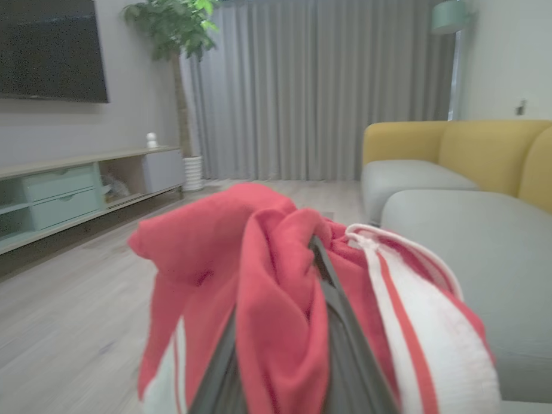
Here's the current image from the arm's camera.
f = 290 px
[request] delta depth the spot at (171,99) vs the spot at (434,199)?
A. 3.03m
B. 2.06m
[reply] B. 2.06m
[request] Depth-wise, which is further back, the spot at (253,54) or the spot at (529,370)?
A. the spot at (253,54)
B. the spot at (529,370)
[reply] A. the spot at (253,54)
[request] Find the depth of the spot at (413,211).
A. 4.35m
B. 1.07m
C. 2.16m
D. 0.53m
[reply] B. 1.07m
